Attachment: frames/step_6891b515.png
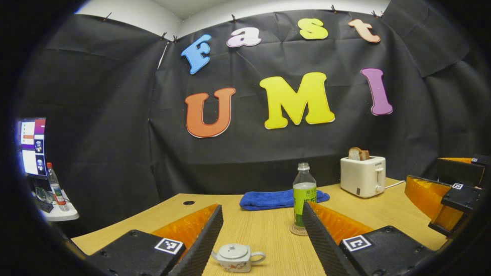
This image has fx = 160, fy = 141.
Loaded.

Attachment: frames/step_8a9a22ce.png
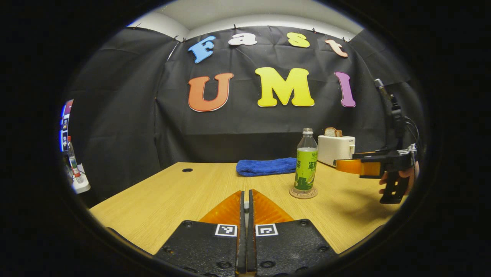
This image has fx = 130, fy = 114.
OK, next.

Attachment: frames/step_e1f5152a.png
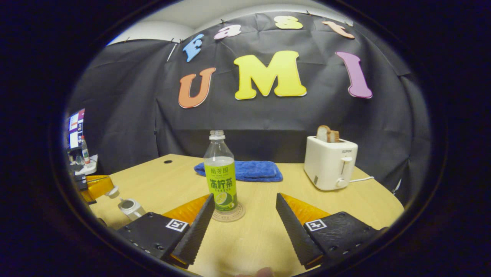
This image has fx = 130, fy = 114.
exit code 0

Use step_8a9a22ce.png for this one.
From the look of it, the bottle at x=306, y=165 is 11 inches from the camera.
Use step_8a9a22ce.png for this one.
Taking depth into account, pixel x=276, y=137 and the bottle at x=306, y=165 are 15 inches apart.
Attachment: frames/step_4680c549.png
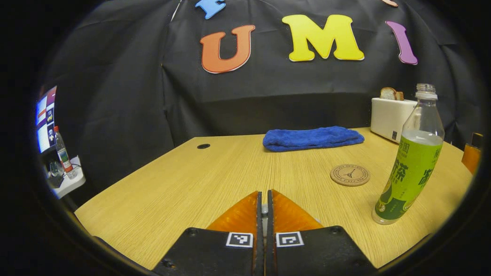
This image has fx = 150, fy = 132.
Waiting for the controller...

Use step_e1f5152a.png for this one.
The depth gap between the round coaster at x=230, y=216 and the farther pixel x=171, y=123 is 23 inches.
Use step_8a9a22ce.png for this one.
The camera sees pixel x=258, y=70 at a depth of 25 inches.
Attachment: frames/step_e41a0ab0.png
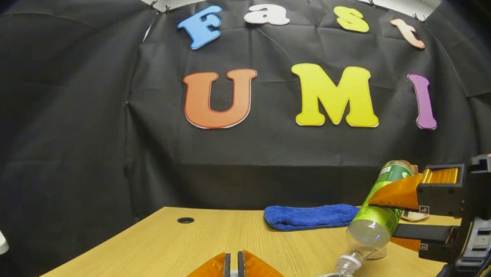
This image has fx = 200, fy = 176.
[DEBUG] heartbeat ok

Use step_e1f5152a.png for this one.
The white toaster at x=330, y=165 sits 11 inches from the camera.
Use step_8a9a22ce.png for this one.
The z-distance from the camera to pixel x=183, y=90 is 27 inches.
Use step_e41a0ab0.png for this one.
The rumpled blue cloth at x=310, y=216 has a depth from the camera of 20 inches.
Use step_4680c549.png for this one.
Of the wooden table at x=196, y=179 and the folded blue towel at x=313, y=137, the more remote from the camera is the folded blue towel.
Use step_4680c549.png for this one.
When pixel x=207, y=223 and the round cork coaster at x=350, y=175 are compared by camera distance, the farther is the round cork coaster at x=350, y=175.
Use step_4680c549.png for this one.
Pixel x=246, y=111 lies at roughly 25 inches from the camera.
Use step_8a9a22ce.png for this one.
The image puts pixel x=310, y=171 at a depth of 11 inches.
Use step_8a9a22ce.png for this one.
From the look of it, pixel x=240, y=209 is 4 inches from the camera.
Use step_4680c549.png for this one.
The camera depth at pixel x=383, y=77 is 15 inches.
